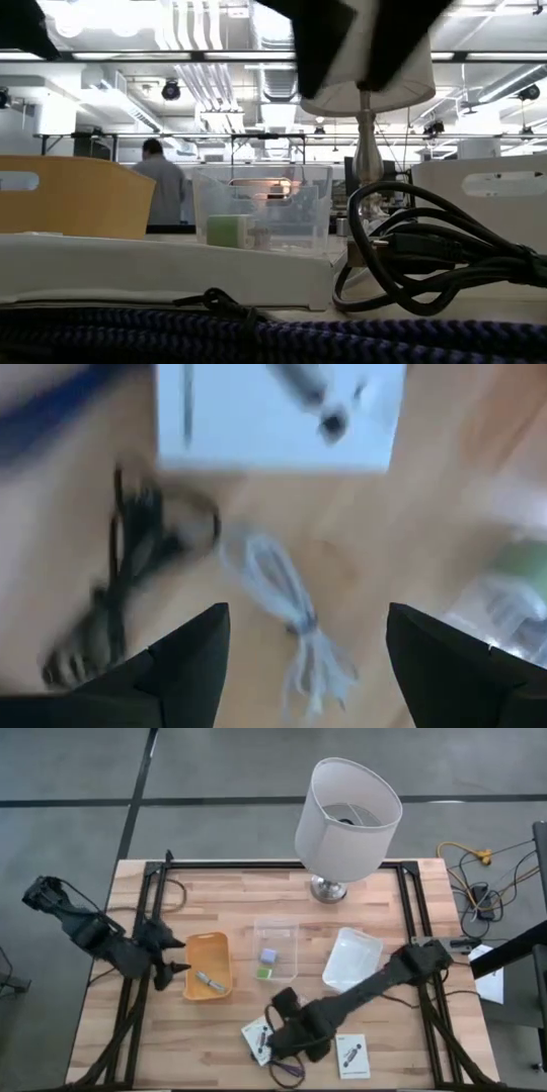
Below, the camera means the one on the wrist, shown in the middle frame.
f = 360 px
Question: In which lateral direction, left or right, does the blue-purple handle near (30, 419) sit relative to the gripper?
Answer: left

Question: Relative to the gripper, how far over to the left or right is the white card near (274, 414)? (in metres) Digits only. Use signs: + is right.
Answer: -0.015

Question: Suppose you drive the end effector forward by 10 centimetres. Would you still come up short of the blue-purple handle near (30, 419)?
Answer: no

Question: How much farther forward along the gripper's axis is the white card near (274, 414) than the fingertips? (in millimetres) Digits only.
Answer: 76

